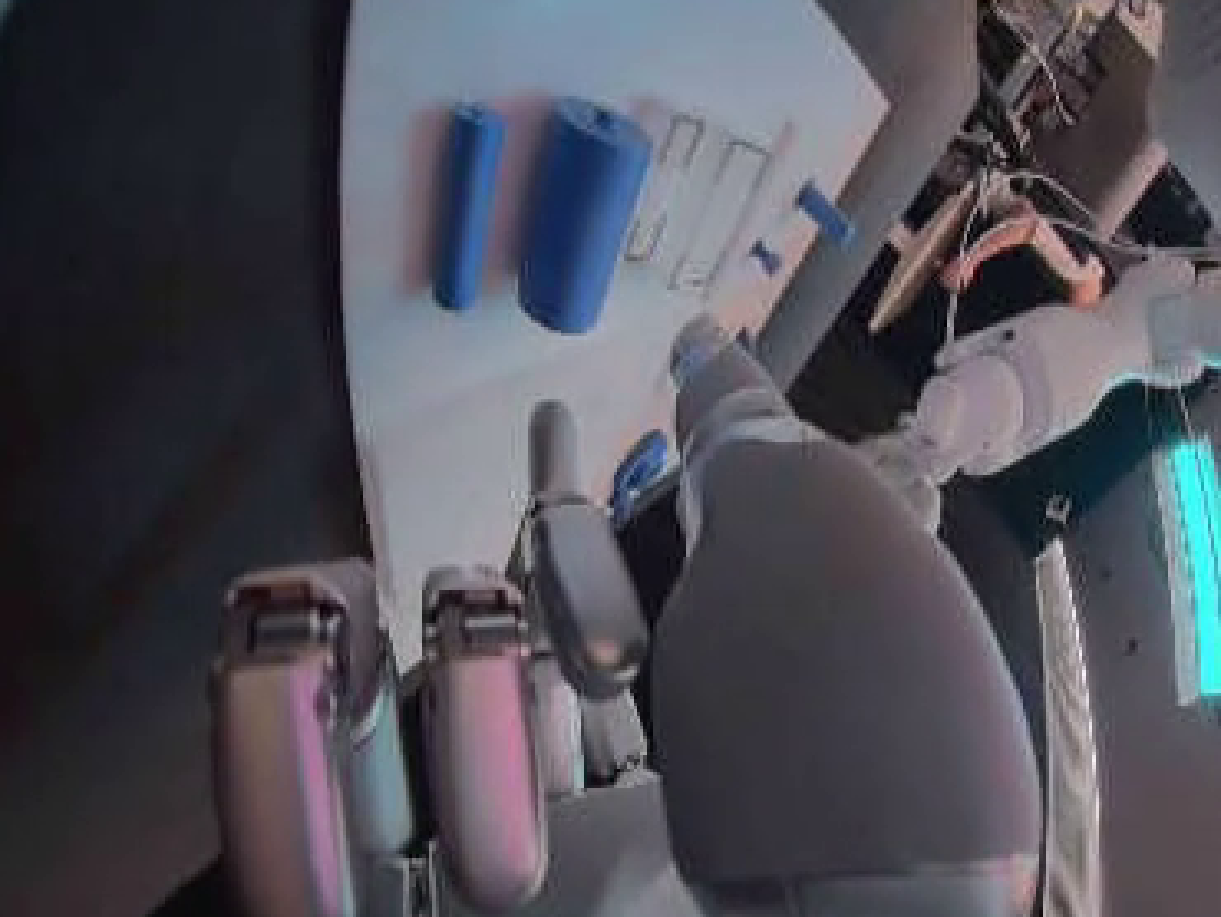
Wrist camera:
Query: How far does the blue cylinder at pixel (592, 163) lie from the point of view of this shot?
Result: 11.2cm
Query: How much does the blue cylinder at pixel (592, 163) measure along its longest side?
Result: 6.2cm
